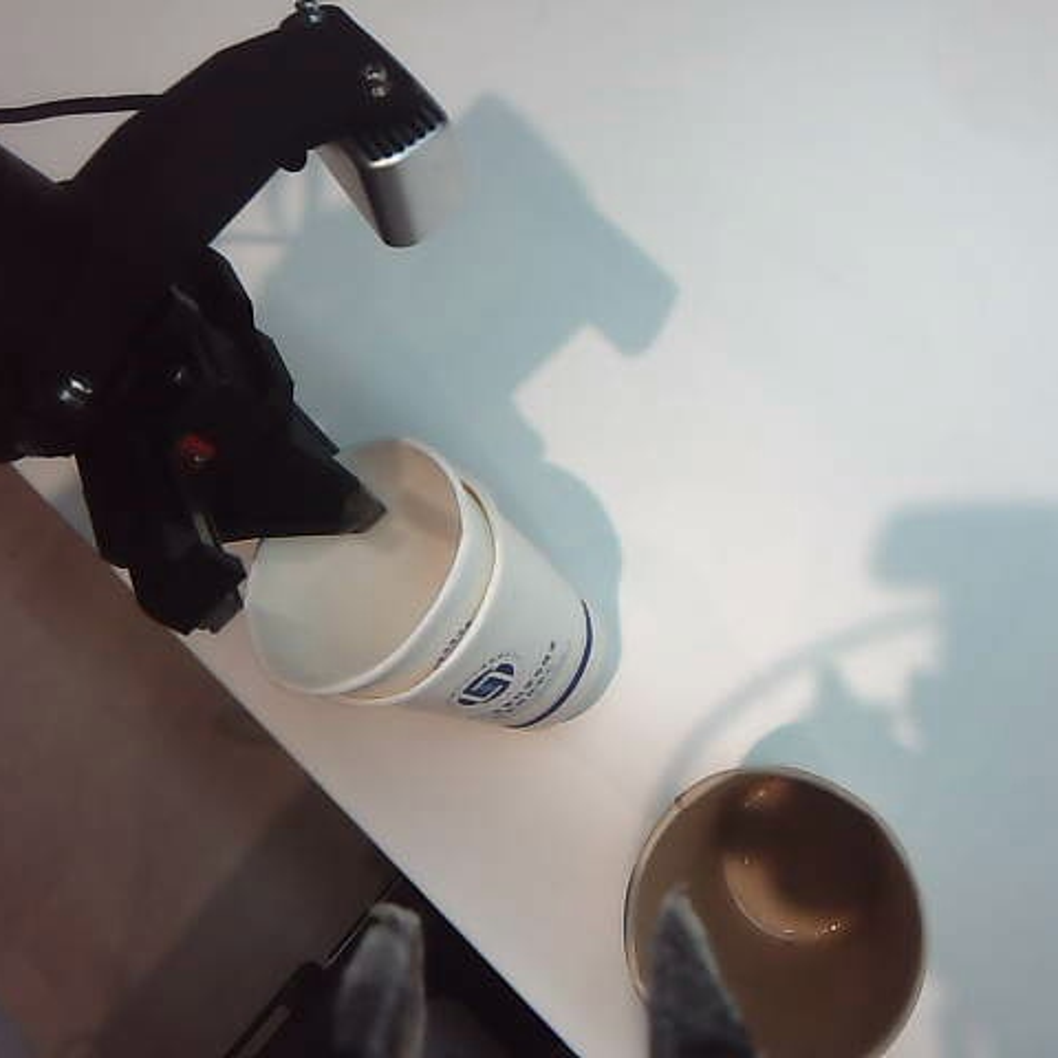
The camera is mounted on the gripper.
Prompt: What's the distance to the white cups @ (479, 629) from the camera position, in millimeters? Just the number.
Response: 263

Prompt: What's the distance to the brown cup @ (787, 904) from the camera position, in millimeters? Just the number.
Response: 328

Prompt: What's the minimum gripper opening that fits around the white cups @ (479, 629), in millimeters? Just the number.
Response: 63

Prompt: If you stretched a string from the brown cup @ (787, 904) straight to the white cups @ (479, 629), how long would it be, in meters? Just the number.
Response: 0.15

